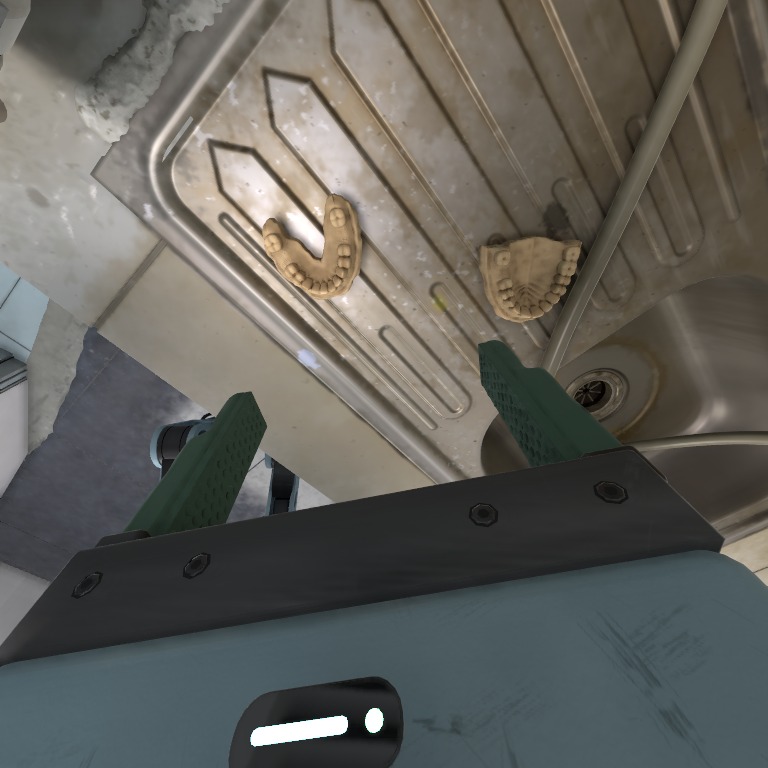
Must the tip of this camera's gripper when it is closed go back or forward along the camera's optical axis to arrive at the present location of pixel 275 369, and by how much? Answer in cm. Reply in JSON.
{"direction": "forward", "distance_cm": 17.4}

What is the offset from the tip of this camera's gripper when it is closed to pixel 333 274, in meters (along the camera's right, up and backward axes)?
(-0.033, 0.088, -0.119)

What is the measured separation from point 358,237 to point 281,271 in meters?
0.067

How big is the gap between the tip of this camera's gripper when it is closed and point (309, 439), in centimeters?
23.5

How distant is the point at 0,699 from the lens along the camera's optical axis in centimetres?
4.7

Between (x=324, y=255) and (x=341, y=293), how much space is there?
0.032m

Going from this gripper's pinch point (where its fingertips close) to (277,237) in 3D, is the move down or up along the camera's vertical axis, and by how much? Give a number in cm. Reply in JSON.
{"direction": "up", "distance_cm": 10.8}

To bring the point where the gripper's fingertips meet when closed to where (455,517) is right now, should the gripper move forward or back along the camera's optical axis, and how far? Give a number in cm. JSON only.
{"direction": "back", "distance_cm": 9.5}

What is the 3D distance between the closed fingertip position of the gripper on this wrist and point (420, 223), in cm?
18.3

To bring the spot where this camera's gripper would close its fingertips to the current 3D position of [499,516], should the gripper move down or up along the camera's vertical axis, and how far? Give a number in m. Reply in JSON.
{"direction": "down", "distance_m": 0.020}

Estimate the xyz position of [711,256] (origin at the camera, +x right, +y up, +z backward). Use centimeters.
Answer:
(28.4, 11.0, -29.8)

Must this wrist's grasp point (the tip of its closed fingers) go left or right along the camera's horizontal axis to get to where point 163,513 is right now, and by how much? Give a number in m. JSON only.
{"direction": "left", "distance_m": 0.052}

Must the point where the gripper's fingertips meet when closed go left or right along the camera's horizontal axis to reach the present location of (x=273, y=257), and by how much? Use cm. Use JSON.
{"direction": "left", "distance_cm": 7.9}

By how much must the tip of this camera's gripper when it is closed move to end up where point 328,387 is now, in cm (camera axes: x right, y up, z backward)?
(-4.7, -0.2, -18.6)

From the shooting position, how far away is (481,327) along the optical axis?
1.042 ft

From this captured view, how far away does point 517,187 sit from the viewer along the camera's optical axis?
26.6cm

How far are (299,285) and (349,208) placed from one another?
70 mm

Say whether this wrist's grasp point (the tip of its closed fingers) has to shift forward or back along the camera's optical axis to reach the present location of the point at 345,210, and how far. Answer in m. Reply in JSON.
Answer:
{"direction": "forward", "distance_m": 0.099}

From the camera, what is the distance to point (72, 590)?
6.1 cm

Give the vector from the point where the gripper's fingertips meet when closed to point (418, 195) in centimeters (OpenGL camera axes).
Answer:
(3.4, 14.7, -11.3)
